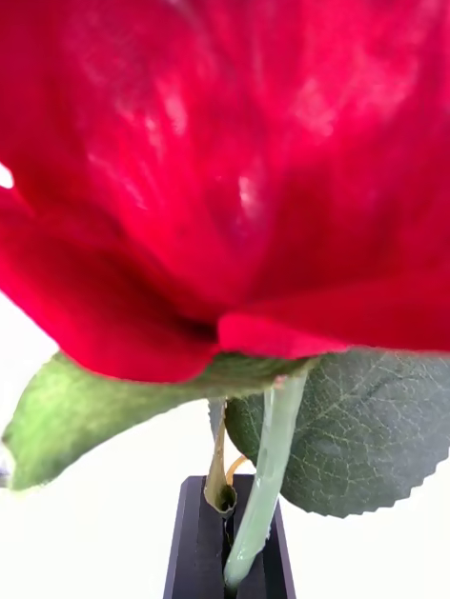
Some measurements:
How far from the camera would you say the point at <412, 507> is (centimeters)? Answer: Maybe 34.0 centimeters.
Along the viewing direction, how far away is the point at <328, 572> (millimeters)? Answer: It's 353 millimeters away.
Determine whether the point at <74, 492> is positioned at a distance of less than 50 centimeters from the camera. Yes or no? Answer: Yes.
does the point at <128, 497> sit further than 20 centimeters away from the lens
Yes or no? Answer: Yes.
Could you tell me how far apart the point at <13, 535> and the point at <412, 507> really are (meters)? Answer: About 0.397 meters.
